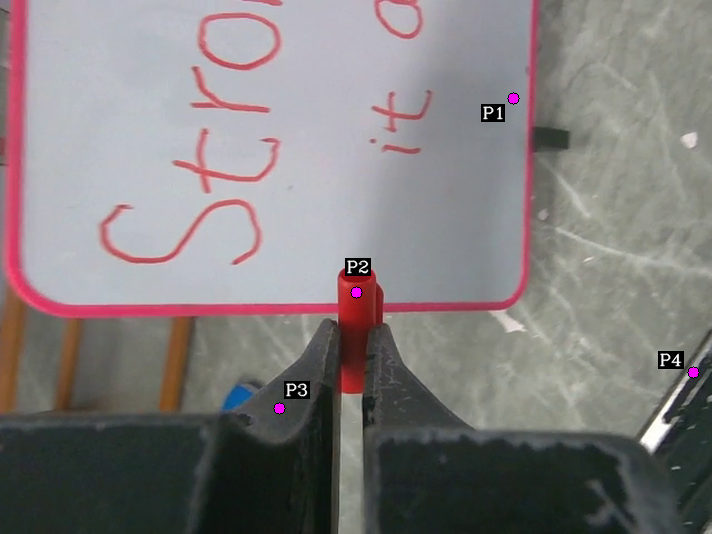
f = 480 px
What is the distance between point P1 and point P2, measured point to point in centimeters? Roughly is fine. 25 centimeters.
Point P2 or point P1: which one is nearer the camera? Point P2.
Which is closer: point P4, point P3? Point P3.
